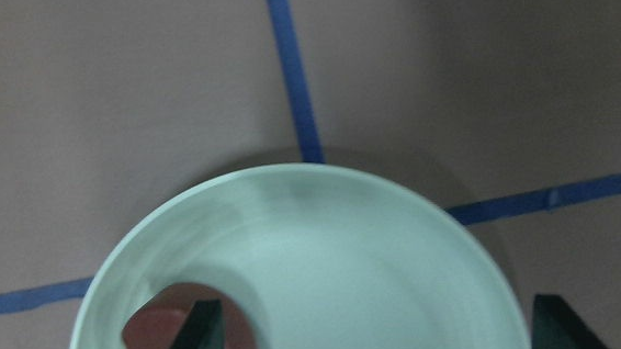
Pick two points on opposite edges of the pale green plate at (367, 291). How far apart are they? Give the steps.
Real size ≈ 17.0 cm
Edge pixels: (96, 277), (503, 277)
Size in the image = 503 − 96 = 407 px
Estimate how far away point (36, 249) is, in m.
0.238
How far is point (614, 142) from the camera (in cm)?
24.1
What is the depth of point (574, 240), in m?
0.243
